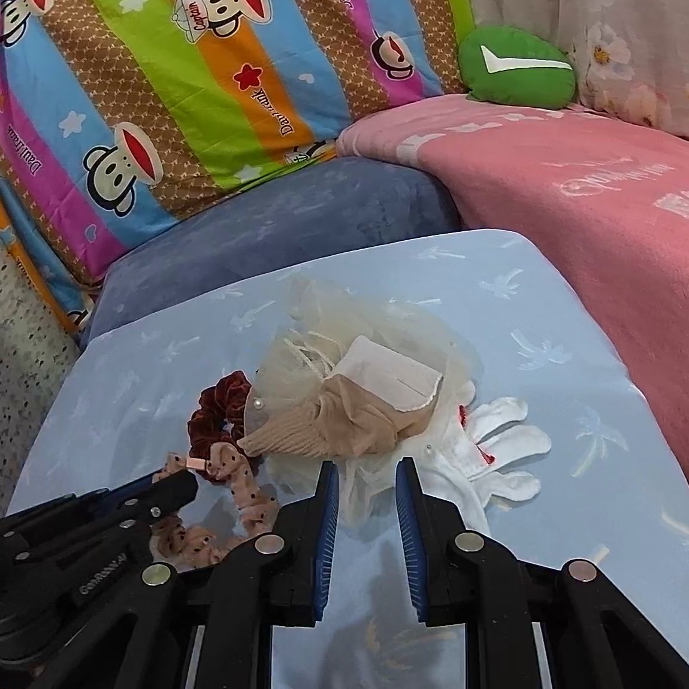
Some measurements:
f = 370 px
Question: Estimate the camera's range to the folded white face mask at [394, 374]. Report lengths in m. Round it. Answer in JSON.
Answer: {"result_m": 0.21}

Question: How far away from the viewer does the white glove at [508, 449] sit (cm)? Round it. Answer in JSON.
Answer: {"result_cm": 21}

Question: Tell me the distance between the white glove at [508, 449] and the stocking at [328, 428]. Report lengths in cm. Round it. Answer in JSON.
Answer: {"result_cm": 11}

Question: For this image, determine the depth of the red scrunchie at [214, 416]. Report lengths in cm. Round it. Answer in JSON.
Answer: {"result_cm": 26}

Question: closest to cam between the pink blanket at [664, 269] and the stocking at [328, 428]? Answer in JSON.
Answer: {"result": "stocking"}

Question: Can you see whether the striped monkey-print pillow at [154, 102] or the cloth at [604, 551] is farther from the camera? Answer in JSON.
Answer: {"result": "striped monkey-print pillow"}

